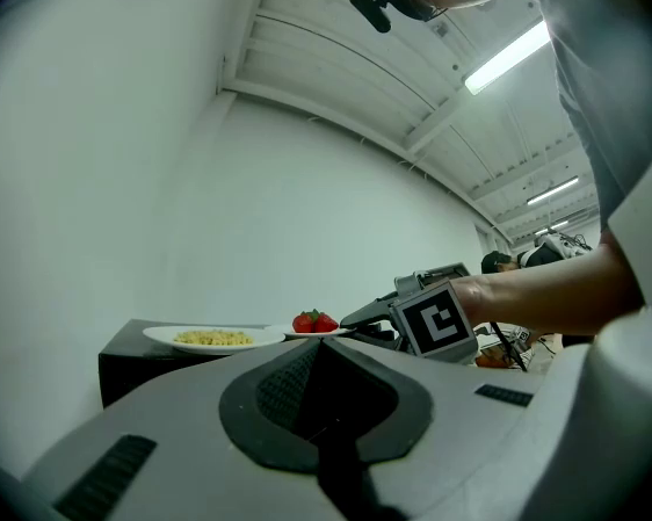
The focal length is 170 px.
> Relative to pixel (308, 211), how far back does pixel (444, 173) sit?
Around 0.974m, I think.
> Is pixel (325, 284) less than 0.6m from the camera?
No.
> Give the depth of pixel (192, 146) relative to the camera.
Depth: 0.765m.
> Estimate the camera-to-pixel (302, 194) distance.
Maybe 1.111m.
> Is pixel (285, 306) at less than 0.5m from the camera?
No.
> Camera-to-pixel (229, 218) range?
Roughly 0.863m.
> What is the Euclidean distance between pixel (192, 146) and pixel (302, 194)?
approx 0.766m
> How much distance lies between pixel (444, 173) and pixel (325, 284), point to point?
2.428m
